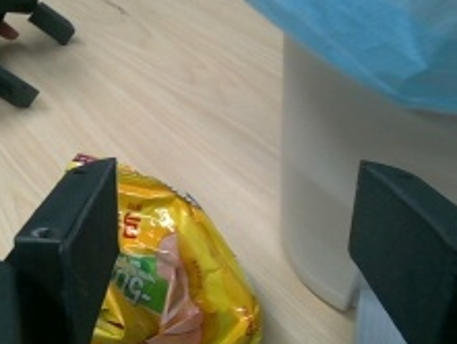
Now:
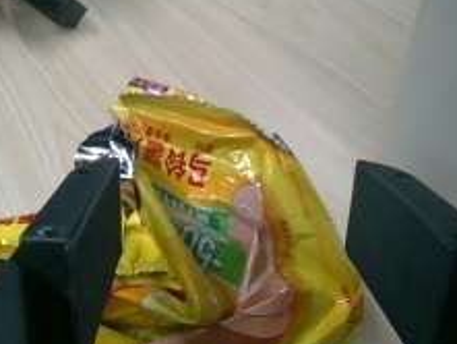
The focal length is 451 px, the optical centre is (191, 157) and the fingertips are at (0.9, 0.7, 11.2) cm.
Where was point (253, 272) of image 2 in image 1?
[171, 301]
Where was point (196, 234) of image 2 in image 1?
[127, 275]
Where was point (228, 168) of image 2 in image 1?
[154, 222]
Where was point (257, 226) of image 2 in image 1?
[174, 266]
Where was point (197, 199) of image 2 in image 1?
[130, 249]
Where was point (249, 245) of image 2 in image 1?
[169, 281]
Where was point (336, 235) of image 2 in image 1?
[239, 268]
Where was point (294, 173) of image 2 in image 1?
[203, 222]
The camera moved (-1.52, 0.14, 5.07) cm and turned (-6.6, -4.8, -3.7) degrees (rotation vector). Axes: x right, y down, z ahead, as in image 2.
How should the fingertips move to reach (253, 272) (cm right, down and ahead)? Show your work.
In image 1: (171, 301)
Lens distortion: small
With the camera's turn undone = (171, 301) rotated by (6.6, 4.8, 3.7) degrees = (202, 245)
Shift in x = 202 − 253 = -51 px
Pixels from centre = 202 − 191 = 11 px
Depth = (focal length × move right − pixels from centre × move ahead) ÷ shift = (451 × (-1.52) − 11 × 5.07) ÷ (-51) = (-685.52 − 55.77) ÷ (-51) = -741.29 ÷ (-51) = 14.5 cm
Right of the camera = (x − centre x) × depth ÷ focal length = (253 − 191) × 14.5 ÷ 451 = 2.0 cm
Down from the camera = (y − centre y) × depth ÷ focal length = (272 − 157) × 14.5 ÷ 451 = 3.7 cm
Offset = (right, down, depth) − fingertips = (2.0, 3.7, 14.5) − (0.9, 0.7, 11.2) = (1.1, 3.0, 3.3) cm
Between the fingers? no
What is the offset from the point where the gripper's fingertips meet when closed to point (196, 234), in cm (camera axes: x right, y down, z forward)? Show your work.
In image 1: (127, 275)
Lens distortion: small
With the camera's turn undone = (127, 275) rotated by (6.6, 4.8, 3.7) degrees = (161, 217)
Shift in x = 161 − 196 = -35 px
Pixels from centre = 161 − 191 = -30 px
Depth = (focal length × move right − pixels from centre × move ahead) ÷ shift = (451 × (-1.52) − (-30) × 5.07) ÷ (-35) = (-685.52 − (-152.1)) ÷ (-35) = -533.42 ÷ (-35) = 15.2 cm
Right of the camera = (x − centre x) × depth ÷ focal length = (196 − 191) × 15.2 ÷ 451 = 0.2 cm
Down from the camera = (y − centre y) × depth ÷ focal length = (234 − 157) × 15.2 ÷ 451 = 2.6 cm
Offset = (right, down, depth) − fingertips = (0.2, 2.6, 15.2) − (0.9, 0.7, 11.2) = (-0.7, 1.9, 4.0) cm
Between the fingers? no
